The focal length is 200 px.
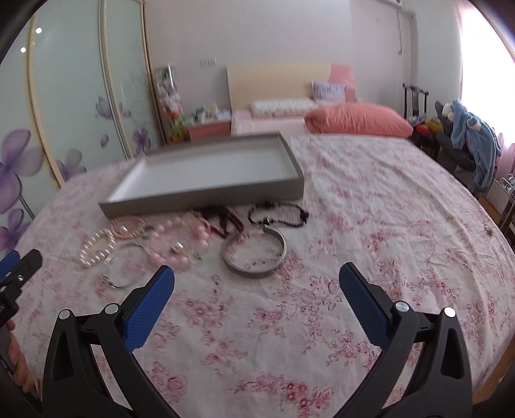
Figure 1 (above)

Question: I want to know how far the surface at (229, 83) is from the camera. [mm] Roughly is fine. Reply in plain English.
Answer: The camera is 1828 millimetres from the surface at (229, 83).

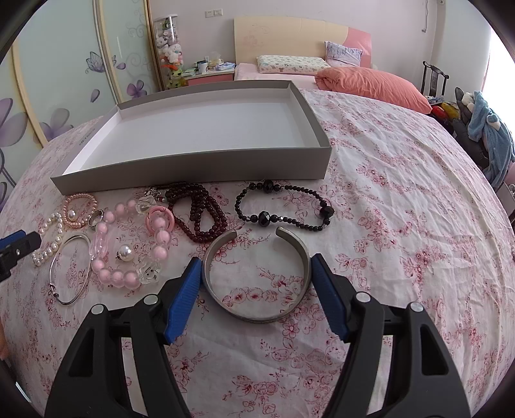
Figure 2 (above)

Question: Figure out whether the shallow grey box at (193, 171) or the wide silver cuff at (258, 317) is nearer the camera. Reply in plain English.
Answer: Going with the wide silver cuff.

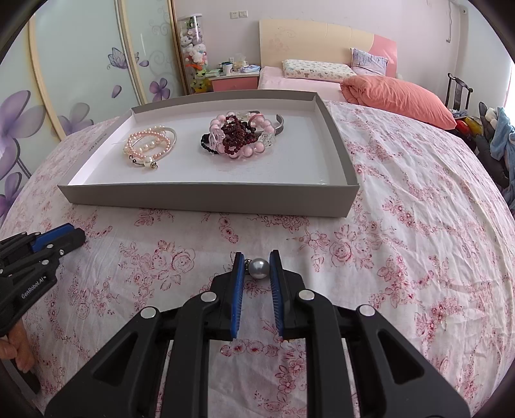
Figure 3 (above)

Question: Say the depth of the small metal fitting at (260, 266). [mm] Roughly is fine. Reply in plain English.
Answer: That's 118 millimetres.

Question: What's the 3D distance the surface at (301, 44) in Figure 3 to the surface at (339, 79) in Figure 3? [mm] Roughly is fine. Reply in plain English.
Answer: Looks like 593 millimetres.

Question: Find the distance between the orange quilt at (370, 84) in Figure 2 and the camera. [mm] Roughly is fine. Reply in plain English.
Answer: Roughly 803 millimetres.

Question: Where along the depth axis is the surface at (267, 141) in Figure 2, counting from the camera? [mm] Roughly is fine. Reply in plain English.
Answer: I'd estimate 207 millimetres.

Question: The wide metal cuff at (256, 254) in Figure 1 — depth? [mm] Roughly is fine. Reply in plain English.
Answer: That's 195 millimetres.

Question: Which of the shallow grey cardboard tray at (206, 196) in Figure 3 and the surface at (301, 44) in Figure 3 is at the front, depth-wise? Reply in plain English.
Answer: The shallow grey cardboard tray at (206, 196) in Figure 3.

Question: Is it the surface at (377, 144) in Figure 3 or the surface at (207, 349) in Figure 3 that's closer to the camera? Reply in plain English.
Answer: The surface at (207, 349) in Figure 3 is nearer.

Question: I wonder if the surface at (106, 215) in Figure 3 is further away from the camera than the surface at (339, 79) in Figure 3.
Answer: nope

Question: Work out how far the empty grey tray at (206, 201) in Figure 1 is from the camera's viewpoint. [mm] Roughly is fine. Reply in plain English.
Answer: Estimated at 251 millimetres.

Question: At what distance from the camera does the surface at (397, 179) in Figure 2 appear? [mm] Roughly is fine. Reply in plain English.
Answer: Close to 174 millimetres.

